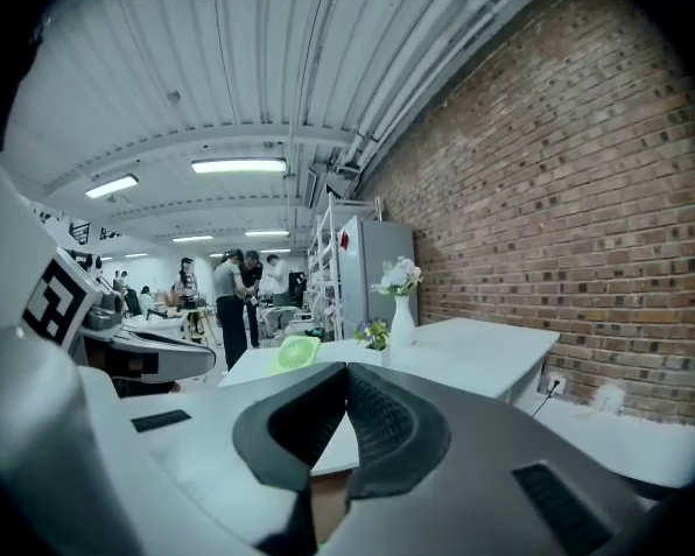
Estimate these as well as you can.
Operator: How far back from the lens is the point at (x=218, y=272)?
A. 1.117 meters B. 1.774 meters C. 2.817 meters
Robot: B
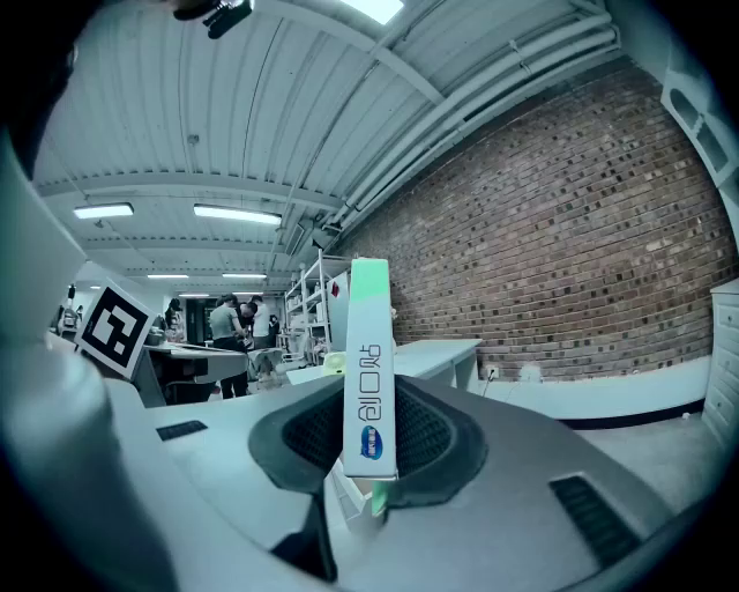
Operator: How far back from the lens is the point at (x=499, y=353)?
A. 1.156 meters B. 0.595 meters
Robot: A
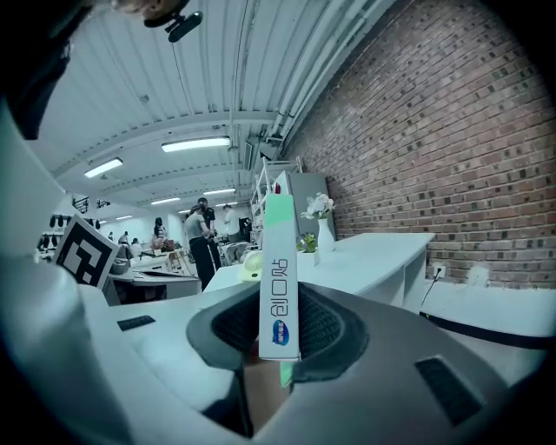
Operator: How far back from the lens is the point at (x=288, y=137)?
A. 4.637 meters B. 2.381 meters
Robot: B
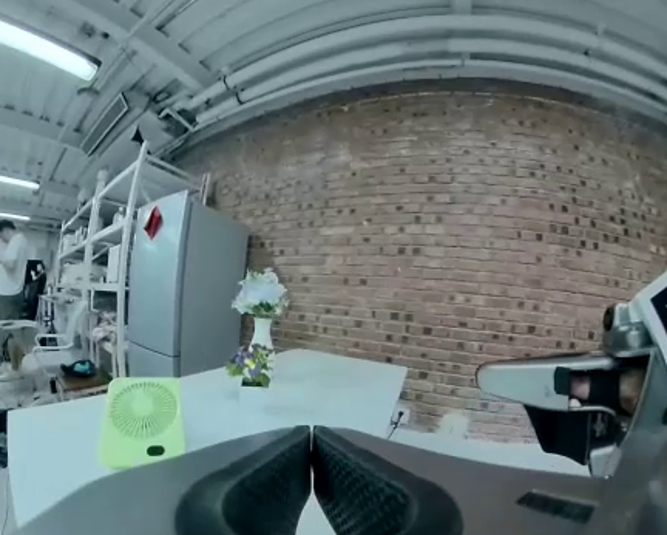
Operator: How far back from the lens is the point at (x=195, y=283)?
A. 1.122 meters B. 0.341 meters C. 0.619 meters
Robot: A
